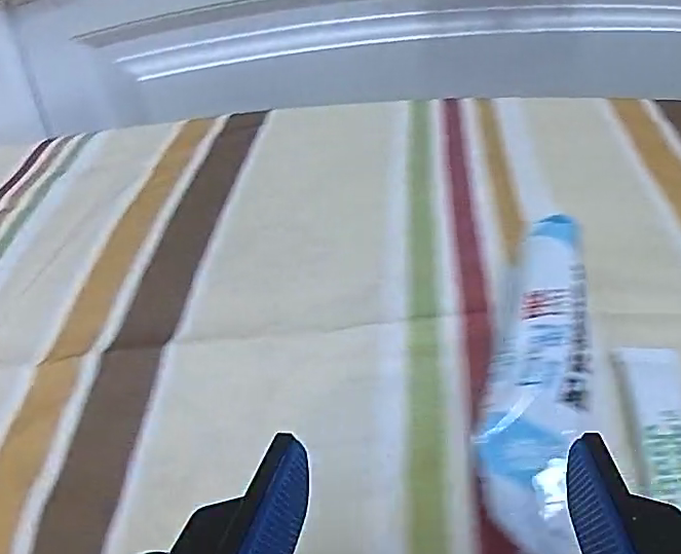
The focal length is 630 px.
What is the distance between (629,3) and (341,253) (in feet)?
1.132

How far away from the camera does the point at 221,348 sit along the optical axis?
0.811ft

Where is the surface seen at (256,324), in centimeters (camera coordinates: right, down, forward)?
(-3.4, 1.9, 25.6)

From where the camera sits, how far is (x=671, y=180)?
297 millimetres

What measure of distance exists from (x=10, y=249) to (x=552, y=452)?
31.5 cm

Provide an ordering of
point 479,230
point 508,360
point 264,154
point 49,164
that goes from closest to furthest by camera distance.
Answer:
point 508,360
point 479,230
point 264,154
point 49,164

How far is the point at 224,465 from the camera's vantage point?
204 millimetres

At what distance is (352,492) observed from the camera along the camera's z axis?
0.618 feet

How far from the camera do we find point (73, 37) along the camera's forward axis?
1.498 feet

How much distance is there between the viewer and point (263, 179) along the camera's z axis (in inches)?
13.73

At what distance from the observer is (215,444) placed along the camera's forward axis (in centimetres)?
21.1

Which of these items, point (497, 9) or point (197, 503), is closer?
point (197, 503)

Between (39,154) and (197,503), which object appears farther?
(39,154)

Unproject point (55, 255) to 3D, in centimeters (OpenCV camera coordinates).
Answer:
(-15.7, -1.2, 32.4)

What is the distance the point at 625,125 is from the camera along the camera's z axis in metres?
0.349

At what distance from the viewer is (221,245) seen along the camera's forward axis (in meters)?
0.304

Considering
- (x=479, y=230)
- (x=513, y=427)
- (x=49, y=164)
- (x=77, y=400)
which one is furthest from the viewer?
(x=49, y=164)

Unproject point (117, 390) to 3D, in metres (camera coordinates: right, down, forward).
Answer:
(-0.089, 0.043, 0.238)

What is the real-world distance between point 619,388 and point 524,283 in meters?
0.050

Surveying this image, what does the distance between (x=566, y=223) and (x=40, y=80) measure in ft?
1.480

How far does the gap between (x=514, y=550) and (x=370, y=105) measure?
31.2cm

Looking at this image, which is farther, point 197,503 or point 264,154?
point 264,154

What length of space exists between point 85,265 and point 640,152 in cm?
30.5
